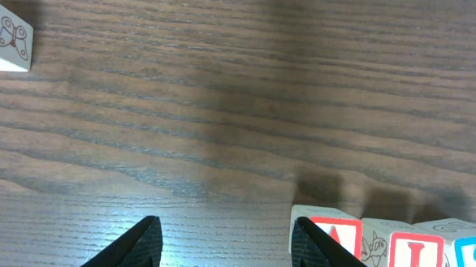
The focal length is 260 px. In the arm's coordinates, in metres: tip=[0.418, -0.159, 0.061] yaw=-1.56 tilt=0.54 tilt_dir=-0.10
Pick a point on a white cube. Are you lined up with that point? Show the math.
White cube: at (461, 233)
Going straight down, the gripper lands at: (215, 200)
Error right in the picture ≈ 0.136 m
Error up in the picture ≈ -0.015 m
Picture right, in the arm's axes = (cos(yaw), sin(yaw)) = (cos(-1.56), sin(-1.56)) = (0.011, -1.000)
Picture up, in the arm's axes = (-sin(yaw), cos(yaw)) = (1.000, 0.011)
Move = error right × picture right + error up × picture up = 0.136 × (0.011, -1.000) + (-0.015) × (1.000, 0.011) = (-0.014, -0.136) m
New position = tip + move = (0.418, -0.159) + (-0.014, -0.136) = (0.404, -0.295) m
Length of the move = √((-0.014)² + (-0.136)²) = 0.137 m
Lined up (within 0.02 m)? 0.137 ≥ 0.02, so no
